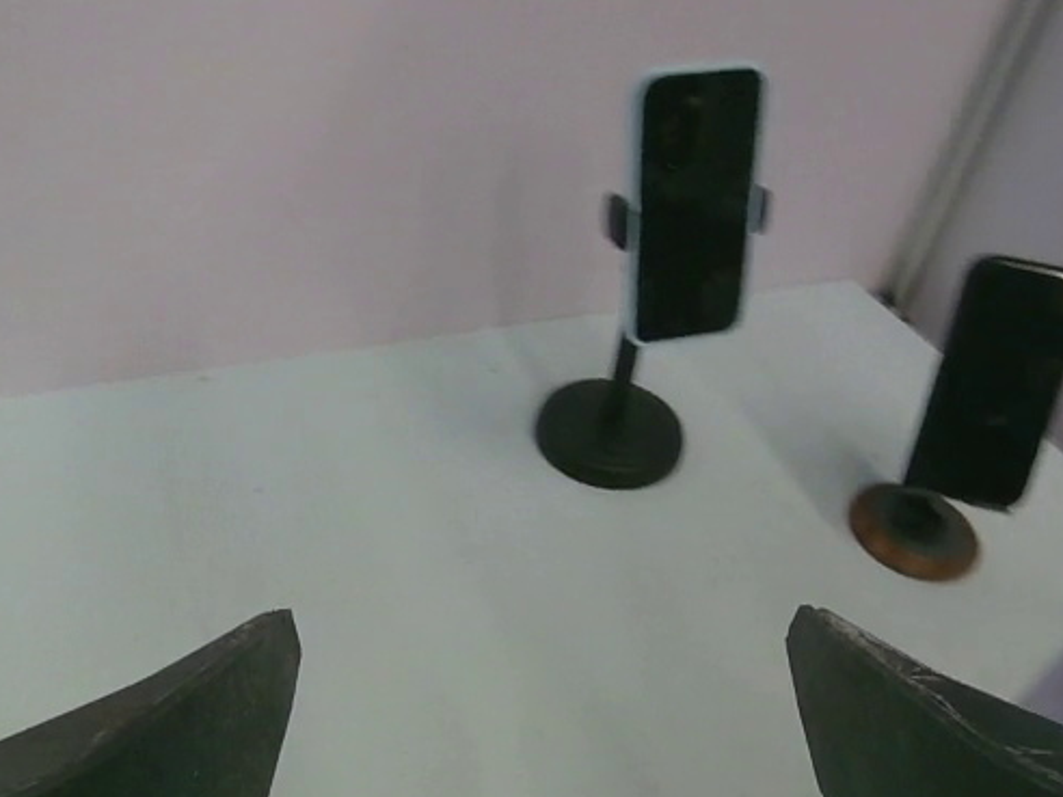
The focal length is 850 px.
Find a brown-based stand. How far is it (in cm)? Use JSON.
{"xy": [908, 528], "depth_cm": 58.5}
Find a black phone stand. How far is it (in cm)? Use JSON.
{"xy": [606, 430], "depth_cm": 61.1}
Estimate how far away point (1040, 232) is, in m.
0.744
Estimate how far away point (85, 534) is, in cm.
50.0
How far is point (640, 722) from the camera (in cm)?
46.0
